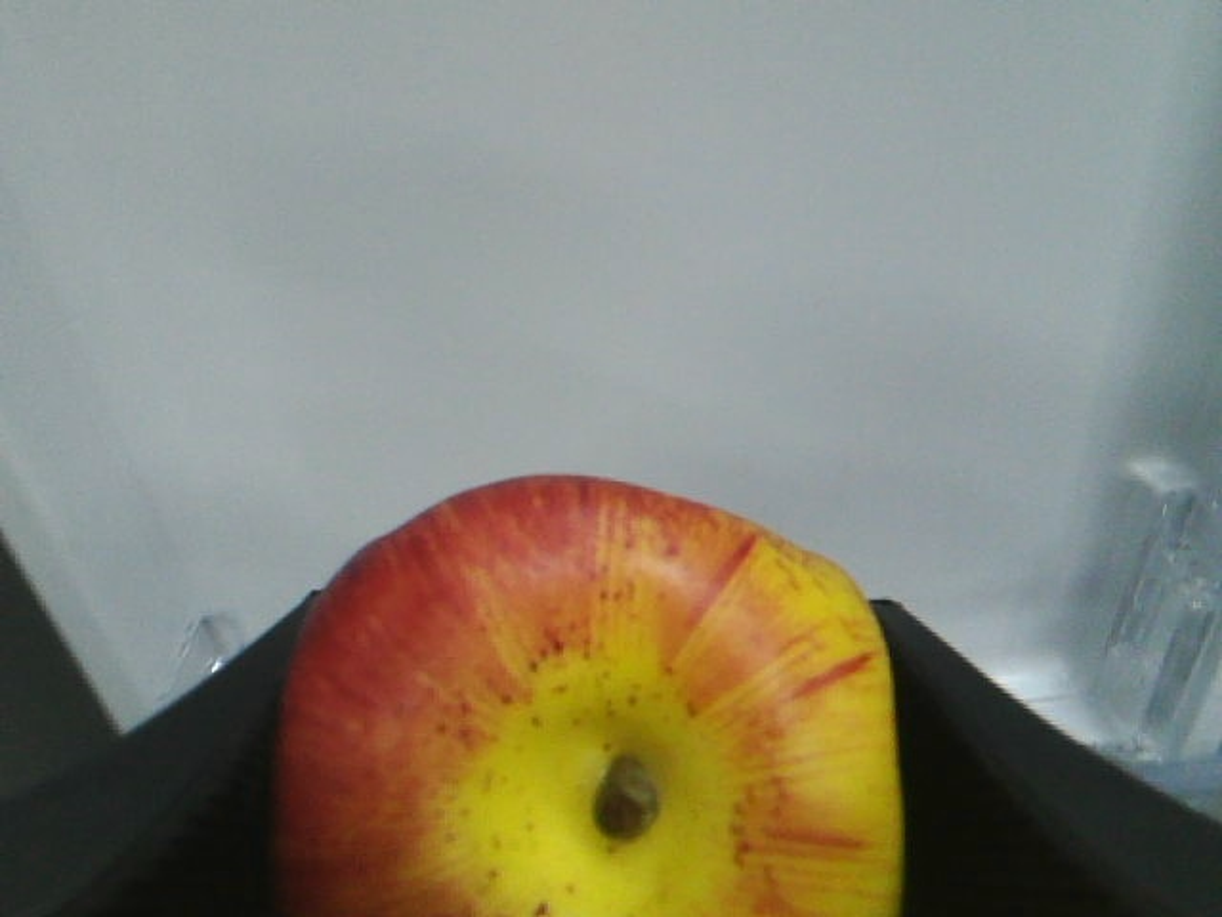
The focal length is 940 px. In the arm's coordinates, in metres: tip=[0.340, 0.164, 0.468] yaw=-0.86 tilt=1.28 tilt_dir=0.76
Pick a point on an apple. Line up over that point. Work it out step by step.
Apple: pixel (590, 705)
Going straight down, the gripper lands at: (605, 664)
Gap right in the picture ≈ 0.002 m
Gap up in the picture ≈ -0.024 m
Picture right, in the arm's axes = (cos(yaw), sin(yaw)) = (cos(-0.86), sin(-0.86)) = (0.652, -0.758)
Picture up, in the arm's axes = (-sin(yaw), cos(yaw)) = (0.758, 0.652)
Move = gap right * picture right + gap up * picture up = 0.002 * (0.652, -0.758) + (-0.024) * (0.758, 0.652) = (-0.017, -0.017) m
Target = tip + move = (0.340, 0.164) + (-0.017, -0.017) = (0.323, 0.147) m
Distance to move = sqrt((-0.017)^2 + (-0.017)^2) = 0.024 m
Lined up before moving (within 0.02 m)? 0.024 >= 0.02, so no
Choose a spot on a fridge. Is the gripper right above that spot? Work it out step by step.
Fridge: pixel (611, 249)
Going straight down, the gripper lands at: (605, 664)
Gap right in the picture ≈ 0.002 m
Gap up in the picture ≈ 0.117 m
Picture right, in the arm's axes = (cos(yaw), sin(yaw)) = (cos(-0.86), sin(-0.86)) = (0.652, -0.758)
Picture up, in the arm's axes = (-sin(yaw), cos(yaw)) = (0.758, 0.652)
Move = gap right * picture right + gap up * picture up = 0.002 * (0.652, -0.758) + 0.117 * (0.758, 0.652) = (0.090, 0.075) m
Target = tip + move = (0.340, 0.164) + (0.090, 0.075) = (0.430, 0.239) m
Distance to move = sqrt(0.090^2 + 0.075^2) = 0.117 m
Lined up (within 0.02 m)? 0.117 >= 0.02, so no
